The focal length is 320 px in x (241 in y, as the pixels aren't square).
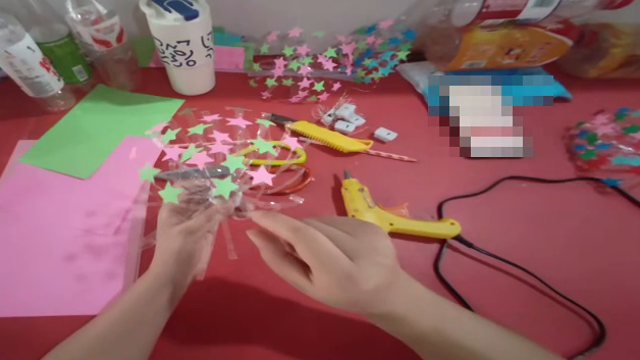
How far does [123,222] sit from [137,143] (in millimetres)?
158

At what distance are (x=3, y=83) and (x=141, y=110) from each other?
0.949 feet

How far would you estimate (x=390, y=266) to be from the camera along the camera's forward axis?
21.0 centimetres

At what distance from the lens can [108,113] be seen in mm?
434

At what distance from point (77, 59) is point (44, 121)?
0.141 m

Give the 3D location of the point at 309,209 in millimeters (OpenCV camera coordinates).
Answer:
(-15, 48, 420)

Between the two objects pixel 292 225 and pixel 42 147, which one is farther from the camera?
pixel 42 147

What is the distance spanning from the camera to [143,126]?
0.434 metres

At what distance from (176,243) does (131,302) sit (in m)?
0.081

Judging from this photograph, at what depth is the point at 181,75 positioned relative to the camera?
432 millimetres

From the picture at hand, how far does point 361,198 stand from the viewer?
1.372ft

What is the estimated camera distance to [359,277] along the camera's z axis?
0.195 m

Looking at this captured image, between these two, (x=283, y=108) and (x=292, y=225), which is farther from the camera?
(x=283, y=108)

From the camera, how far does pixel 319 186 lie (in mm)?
442

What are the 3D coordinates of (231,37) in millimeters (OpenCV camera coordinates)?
(-138, -306, 493)

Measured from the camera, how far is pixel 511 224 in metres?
0.463

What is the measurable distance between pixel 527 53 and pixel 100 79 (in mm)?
636

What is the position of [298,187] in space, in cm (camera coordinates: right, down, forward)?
(-3.0, 1.3, 43.5)

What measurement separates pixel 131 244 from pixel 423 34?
1.922 ft

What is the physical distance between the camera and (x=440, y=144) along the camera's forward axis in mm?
512
